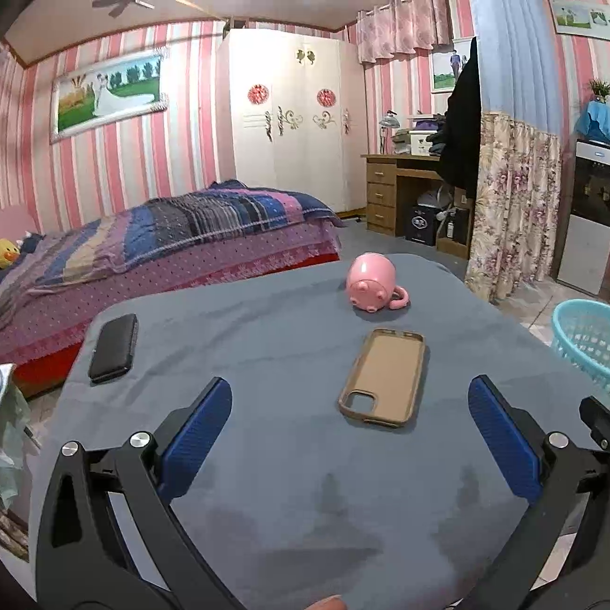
> Which would a vertical shutter slit moving right-to-left across the frame expose last, the pink pig-shaped mug or the black phone?
the black phone
> To tow the black phone closer to the centre of the photo, which side of it should the rope be tied to, right or left?
right
